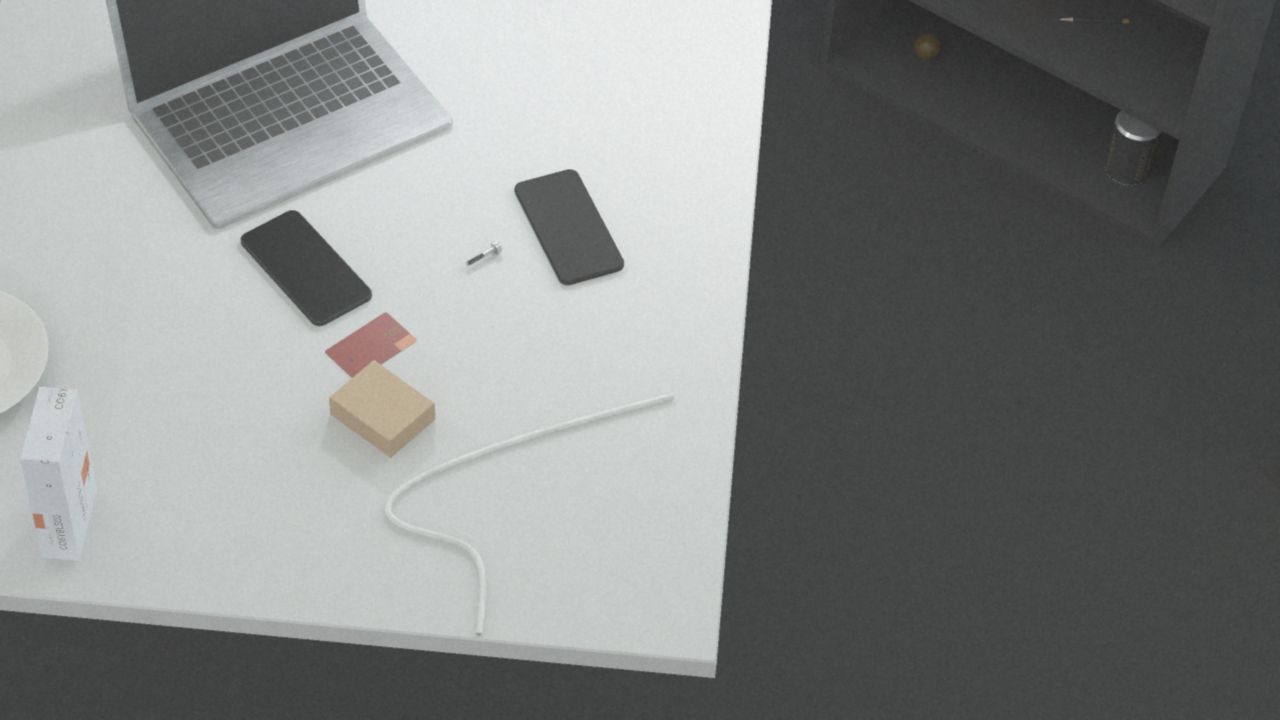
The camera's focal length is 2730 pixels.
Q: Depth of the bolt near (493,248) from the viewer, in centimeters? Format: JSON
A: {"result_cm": 302}
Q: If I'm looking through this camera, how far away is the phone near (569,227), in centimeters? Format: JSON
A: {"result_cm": 304}
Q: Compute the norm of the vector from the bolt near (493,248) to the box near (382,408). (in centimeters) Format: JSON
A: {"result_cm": 27}
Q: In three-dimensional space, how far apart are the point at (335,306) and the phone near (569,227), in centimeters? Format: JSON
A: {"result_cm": 28}
